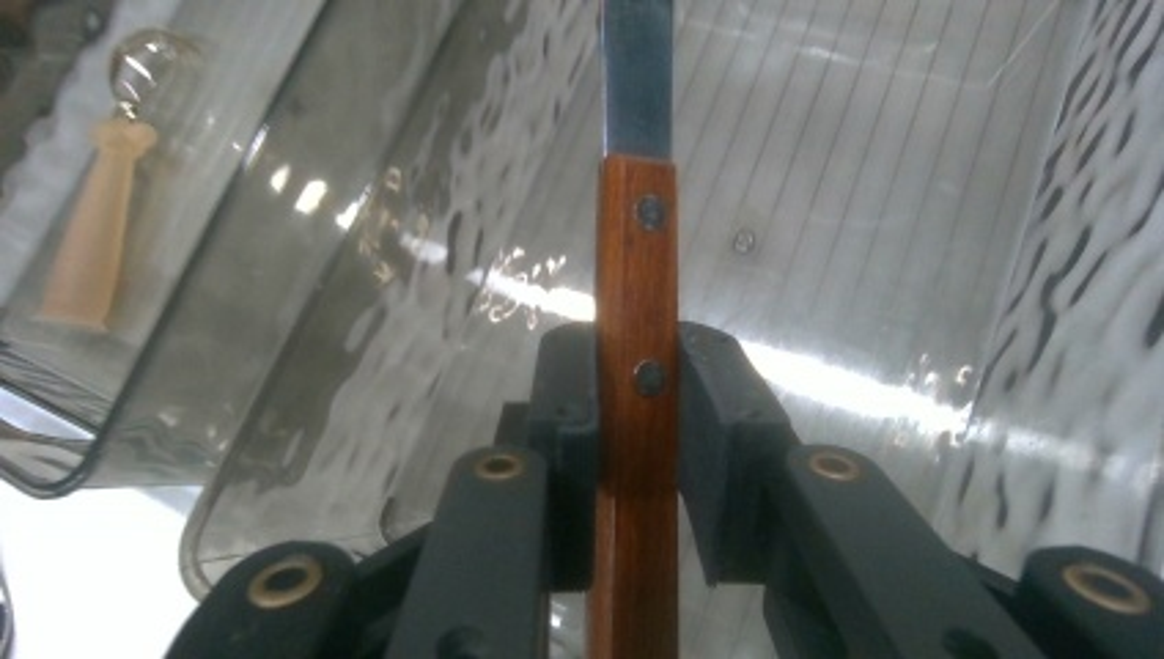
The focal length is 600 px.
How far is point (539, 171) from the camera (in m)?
0.207
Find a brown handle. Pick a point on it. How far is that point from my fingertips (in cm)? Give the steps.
Where the fingertips would meet: pixel (628, 364), depth: about 11.2 cm
Brown handle: pixel (86, 267), depth: about 20.9 cm
Forward = object depth - fingertip depth = 20.9 - 11.2 = 9.7 cm
Right of the fingertips: about -18.4 cm
Down from the fingertips: about -2.8 cm
Total distance = sqrt(forward^2 + right^2 + down^2) = sqrt(9.7^2 + (-18.4)^2 + (-2.8)^2) = 21.0 cm
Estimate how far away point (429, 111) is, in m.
0.139
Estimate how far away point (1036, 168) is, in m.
0.178
